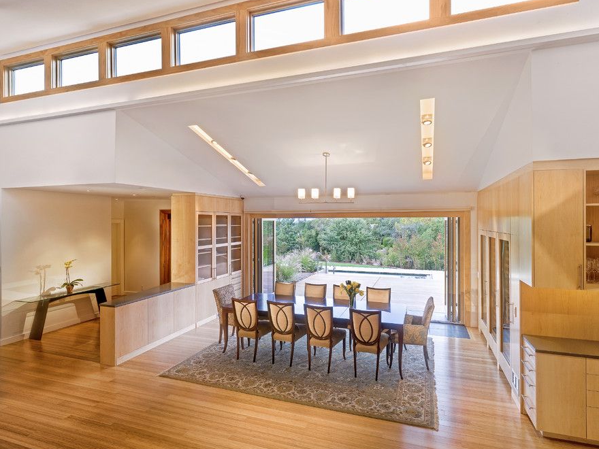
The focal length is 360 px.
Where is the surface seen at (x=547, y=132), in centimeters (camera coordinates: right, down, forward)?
(216, -81, 315)

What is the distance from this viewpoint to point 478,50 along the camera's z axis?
3.30 metres

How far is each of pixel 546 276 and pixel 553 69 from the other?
181 cm

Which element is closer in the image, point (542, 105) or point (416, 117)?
point (542, 105)

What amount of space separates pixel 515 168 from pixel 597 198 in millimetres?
722

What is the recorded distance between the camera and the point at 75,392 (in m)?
4.11

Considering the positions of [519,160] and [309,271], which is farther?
[309,271]

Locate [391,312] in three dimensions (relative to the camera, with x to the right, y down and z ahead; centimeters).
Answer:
(127, 122, 502)

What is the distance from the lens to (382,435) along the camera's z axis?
3350 mm

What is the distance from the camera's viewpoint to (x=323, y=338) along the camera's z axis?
15.5 feet

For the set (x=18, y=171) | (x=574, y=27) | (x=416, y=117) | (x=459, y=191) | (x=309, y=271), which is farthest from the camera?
(x=309, y=271)

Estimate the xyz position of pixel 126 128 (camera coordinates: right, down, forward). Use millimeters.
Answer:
(-2374, -1320, 4831)

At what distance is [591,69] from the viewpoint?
3046 mm

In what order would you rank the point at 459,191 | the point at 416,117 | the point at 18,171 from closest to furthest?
the point at 416,117, the point at 18,171, the point at 459,191

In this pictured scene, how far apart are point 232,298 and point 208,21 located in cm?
371

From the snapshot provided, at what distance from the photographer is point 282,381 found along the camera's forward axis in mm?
4433

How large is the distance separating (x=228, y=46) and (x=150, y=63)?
115 cm

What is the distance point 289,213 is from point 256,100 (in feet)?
12.1

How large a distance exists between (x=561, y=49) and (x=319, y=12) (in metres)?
2.33

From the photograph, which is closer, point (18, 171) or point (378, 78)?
point (378, 78)

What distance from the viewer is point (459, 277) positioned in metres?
6.82

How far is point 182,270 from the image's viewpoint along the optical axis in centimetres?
669

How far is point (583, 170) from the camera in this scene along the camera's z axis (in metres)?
3.10
